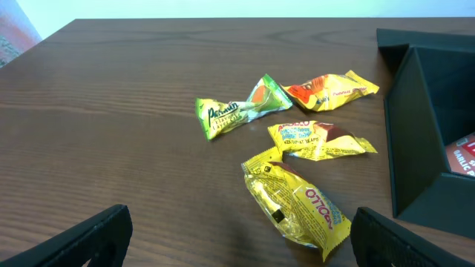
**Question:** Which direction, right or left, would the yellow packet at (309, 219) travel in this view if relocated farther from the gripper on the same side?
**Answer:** right

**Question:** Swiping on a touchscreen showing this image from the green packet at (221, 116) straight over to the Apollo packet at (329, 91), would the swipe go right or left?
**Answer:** right

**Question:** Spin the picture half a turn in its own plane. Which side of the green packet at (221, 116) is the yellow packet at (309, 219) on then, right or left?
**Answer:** left

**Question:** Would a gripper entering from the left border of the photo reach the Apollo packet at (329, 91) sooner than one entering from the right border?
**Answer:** no

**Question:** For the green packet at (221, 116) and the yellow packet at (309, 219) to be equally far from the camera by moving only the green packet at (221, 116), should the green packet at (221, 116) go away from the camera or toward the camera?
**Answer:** toward the camera

